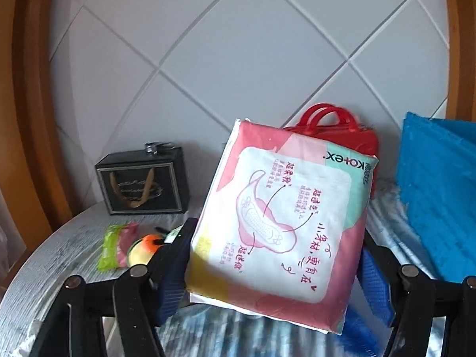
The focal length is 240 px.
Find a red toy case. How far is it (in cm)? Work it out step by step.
Pixel: (330, 128)
Edge pixels: (302, 115), (378, 138)
Size in pixels = sqrt((378 - 302)^2 + (138 - 115)^2) = 79 px
Actual size ≈ 22.4 cm
Distance from the camera = focal length * actual size / size in pixels = 240 * 22.4 / 79 = 68.1 cm
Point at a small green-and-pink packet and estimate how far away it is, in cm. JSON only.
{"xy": [116, 244], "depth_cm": 46.8}
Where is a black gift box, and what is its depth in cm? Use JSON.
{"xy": [142, 182], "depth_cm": 62.9}
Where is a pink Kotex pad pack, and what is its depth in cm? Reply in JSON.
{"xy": [282, 227], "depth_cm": 8.5}
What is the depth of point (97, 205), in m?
0.706
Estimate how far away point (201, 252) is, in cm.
8.4
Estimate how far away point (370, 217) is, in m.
0.634
